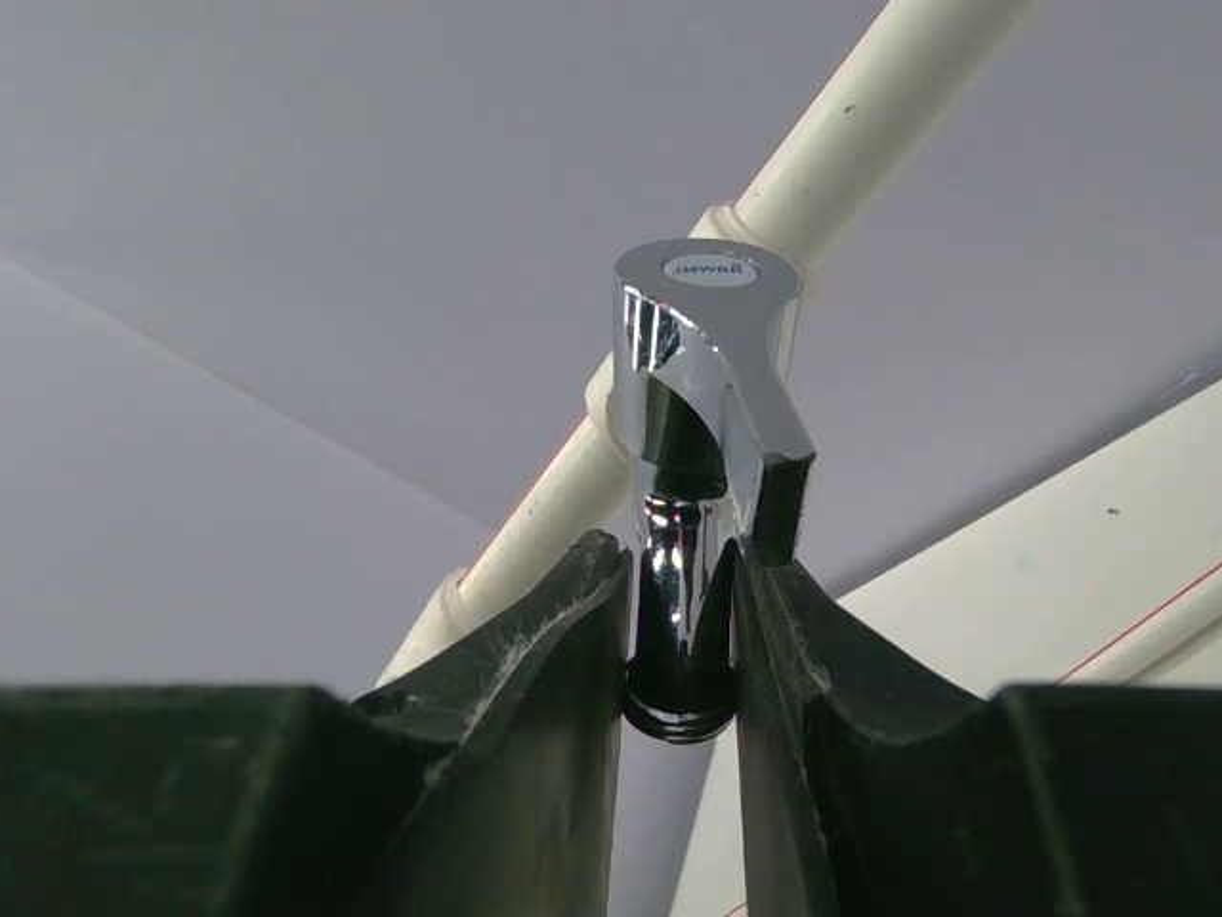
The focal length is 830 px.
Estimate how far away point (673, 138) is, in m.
0.573
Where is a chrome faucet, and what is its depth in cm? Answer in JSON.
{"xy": [705, 419], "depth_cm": 11.9}
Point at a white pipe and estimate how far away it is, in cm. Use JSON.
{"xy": [884, 100], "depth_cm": 17.3}
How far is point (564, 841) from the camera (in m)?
0.082
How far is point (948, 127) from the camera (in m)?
0.525
